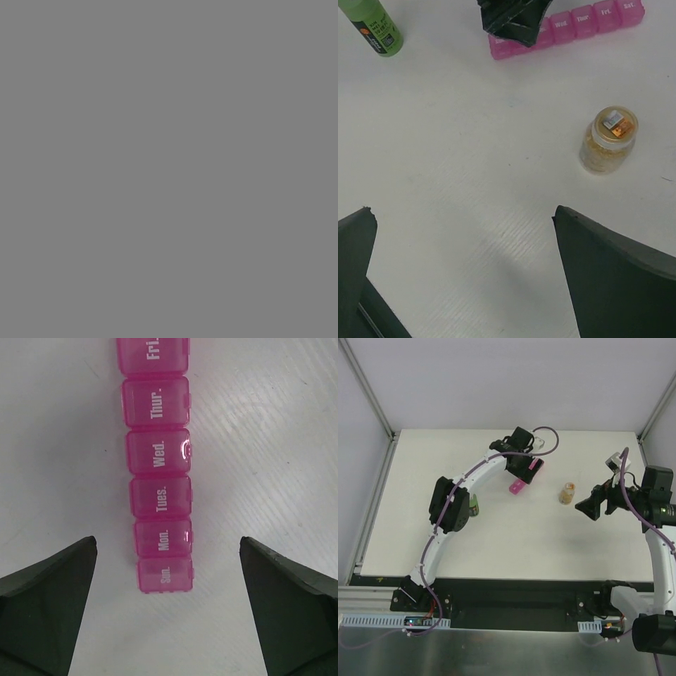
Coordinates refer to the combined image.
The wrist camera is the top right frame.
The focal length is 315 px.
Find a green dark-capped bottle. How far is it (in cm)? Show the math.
Location: (370, 20)
Opposite edges: (356, 28), (383, 7)
Size in the image = √((383 − 356)² + (28 − 7)²) = 34 px
Physical size ≈ 4.7 cm
Distance from the camera = focal length × physical size ÷ size in the image = 315 × 4.7 ÷ 34 = 43.5 cm
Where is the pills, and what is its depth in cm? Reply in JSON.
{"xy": [605, 154], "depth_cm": 31.3}
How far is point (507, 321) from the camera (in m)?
0.359
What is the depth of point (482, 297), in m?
0.373
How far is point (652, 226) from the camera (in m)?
0.348
